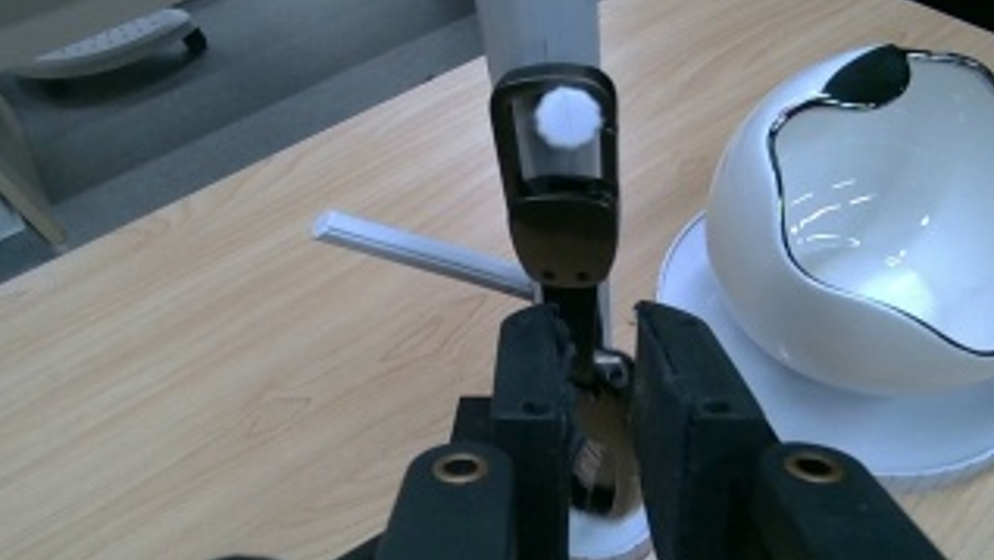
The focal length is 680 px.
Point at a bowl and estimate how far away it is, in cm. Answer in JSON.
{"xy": [901, 201], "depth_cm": 29.5}
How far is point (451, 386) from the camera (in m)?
0.313
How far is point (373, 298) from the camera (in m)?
0.351
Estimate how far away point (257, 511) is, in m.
0.285
